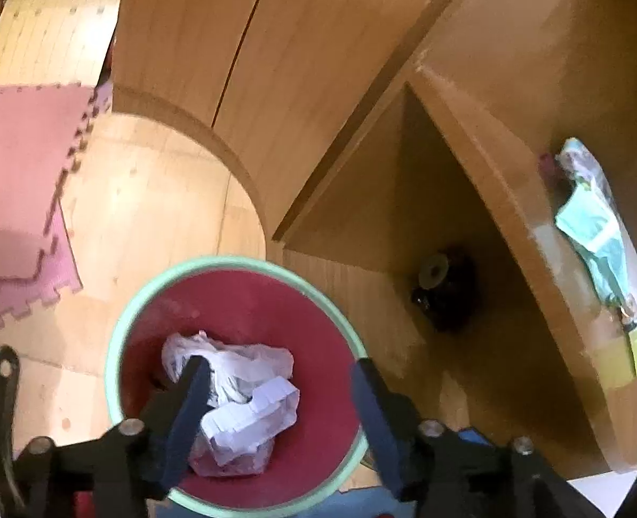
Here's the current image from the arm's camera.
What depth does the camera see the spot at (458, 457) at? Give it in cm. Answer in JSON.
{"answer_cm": 6}
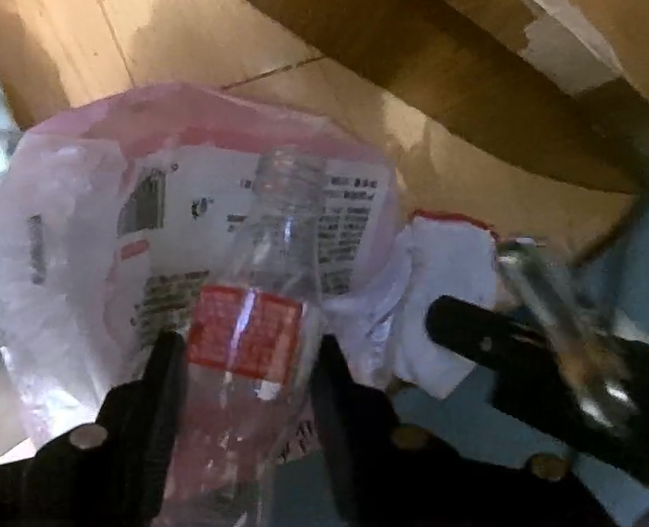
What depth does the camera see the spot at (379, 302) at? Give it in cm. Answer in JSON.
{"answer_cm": 19}
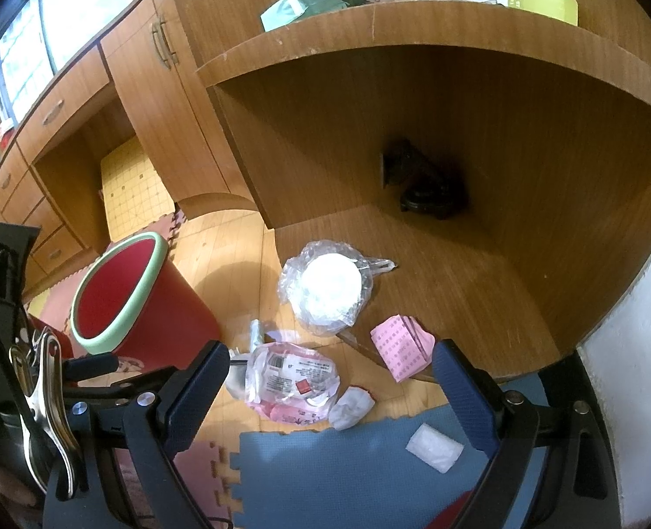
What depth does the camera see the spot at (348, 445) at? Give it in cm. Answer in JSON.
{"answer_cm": 33}
